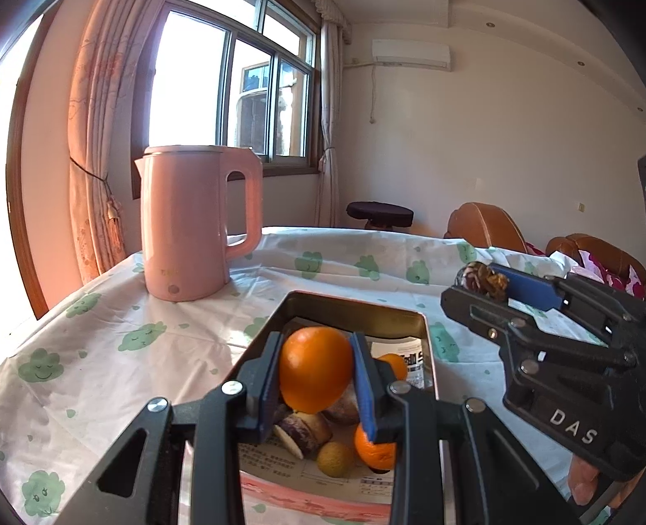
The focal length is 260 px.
Question: is the tray seen at (x=353, y=310) behind the dark fruit seen at (x=481, y=279) depth-wise
Reply YES or NO.
Answer: YES

Question: Is the camera more than 20 cm away from the small yellowish fruit seen at (x=334, y=460)? Reply YES or NO.
Answer: NO

Question: Estimate the real-world distance between the dark fruit seen at (x=481, y=279) and the small yellowish fruit seen at (x=334, y=460).
Answer: 13.8 cm

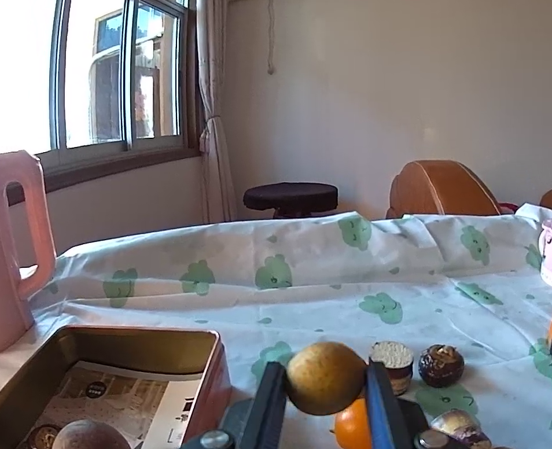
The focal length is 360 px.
Question: is the open tin box seen at (x=150, y=339) behind the brown round fruit seen at (x=89, y=446) depth-wise
Reply YES or NO.
Answer: YES

Question: Is the camera more than 4 cm away from the small yellow-brown fruit seen at (x=326, y=379)? Reply YES or NO.
Answer: YES

Question: Estimate the real-world distance between the open tin box seen at (x=150, y=339) and pixel (x=518, y=21).
Answer: 302.1 cm

